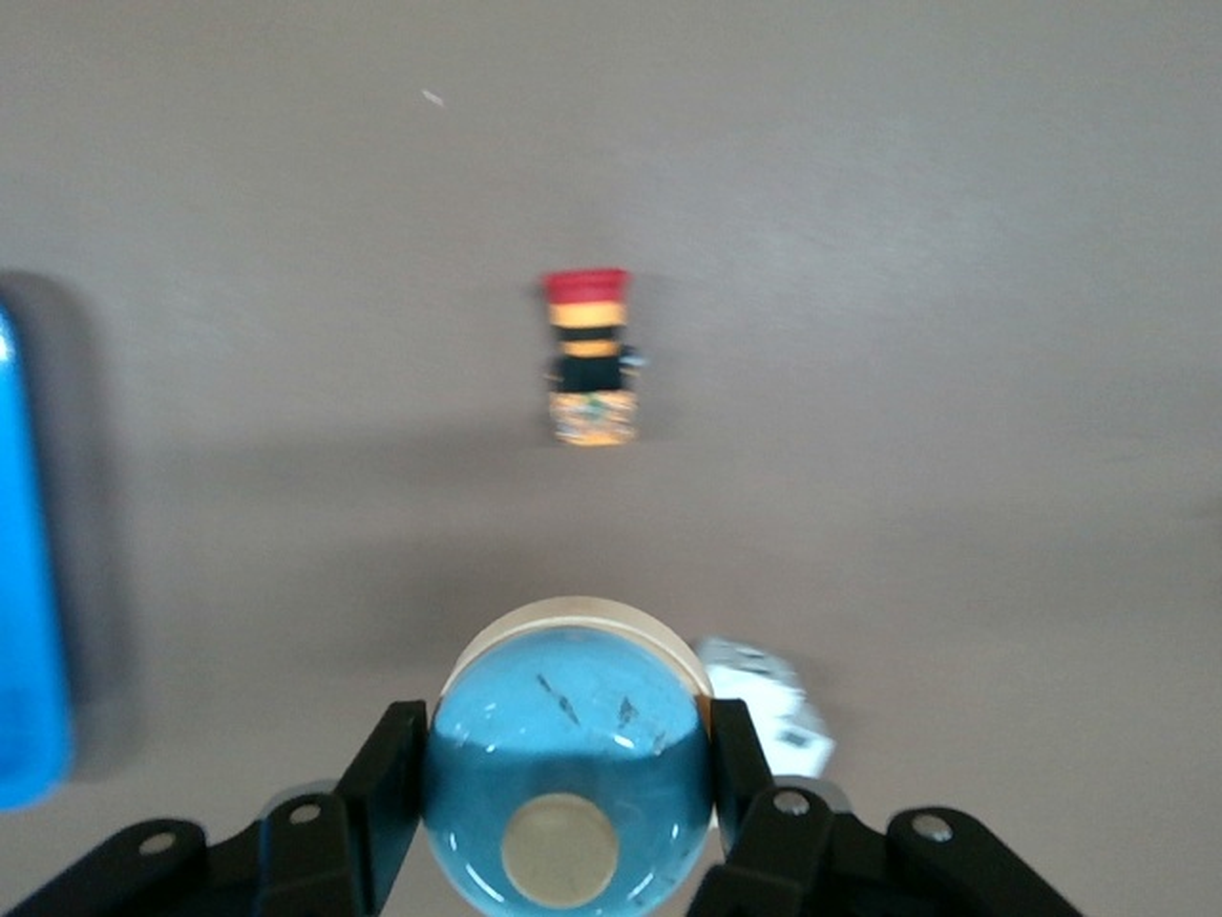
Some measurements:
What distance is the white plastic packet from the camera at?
341 mm.
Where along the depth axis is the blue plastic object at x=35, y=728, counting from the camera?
355 mm.
